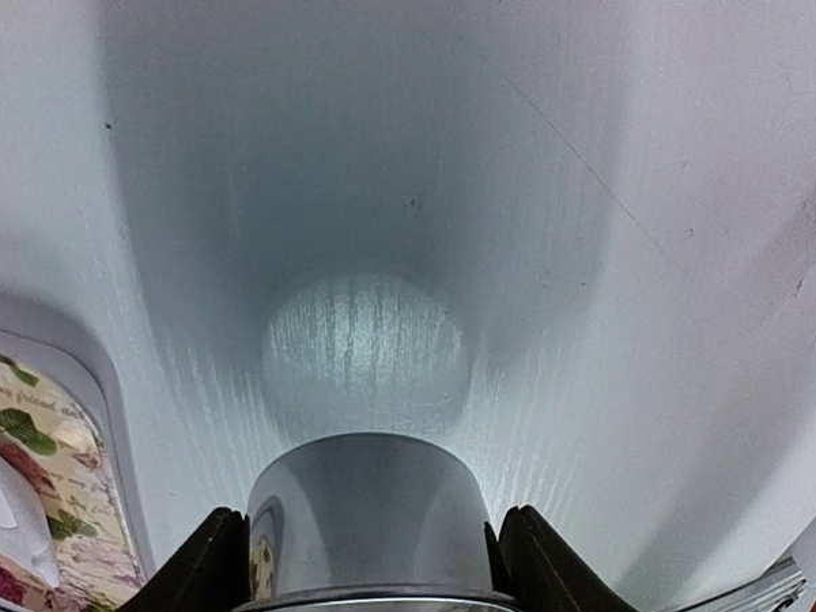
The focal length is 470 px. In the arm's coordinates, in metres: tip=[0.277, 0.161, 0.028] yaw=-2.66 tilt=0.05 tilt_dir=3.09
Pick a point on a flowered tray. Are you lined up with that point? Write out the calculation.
Flowered tray: pixel (11, 405)
Where the gripper would land: (383, 428)
Gap right in the picture ≈ -0.118 m
Gap up in the picture ≈ 0.006 m
Picture right, in the arm's axes = (cos(yaw), sin(yaw)) = (cos(-2.66), sin(-2.66)) = (-0.886, -0.463)
Picture up, in the arm's axes = (-sin(yaw), cos(yaw)) = (0.463, -0.886)
Move = gap right · picture right + gap up · picture up = -0.118 · (-0.886, -0.463) + 0.006 · (0.463, -0.886) = (0.107, 0.049) m
New position = tip + move = (0.277, 0.161) + (0.107, 0.049) = (0.384, 0.210) m
Distance to move = √(0.107² + 0.049²) = 0.118 m
Lined up (within 0.02 m)? 0.118 ≥ 0.02, so no
